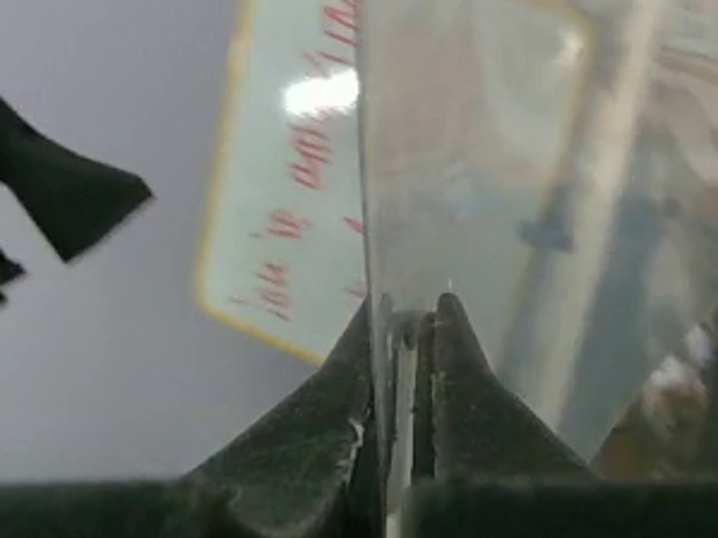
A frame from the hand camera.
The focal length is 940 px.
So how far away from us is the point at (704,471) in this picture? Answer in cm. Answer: 48.7 cm
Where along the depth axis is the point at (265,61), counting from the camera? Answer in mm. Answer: 758 mm
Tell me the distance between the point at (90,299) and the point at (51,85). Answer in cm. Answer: 20.8 cm
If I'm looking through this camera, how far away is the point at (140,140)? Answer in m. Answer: 0.908 m
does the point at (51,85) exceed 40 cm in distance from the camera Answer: yes
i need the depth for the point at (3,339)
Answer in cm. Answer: 95.2 cm
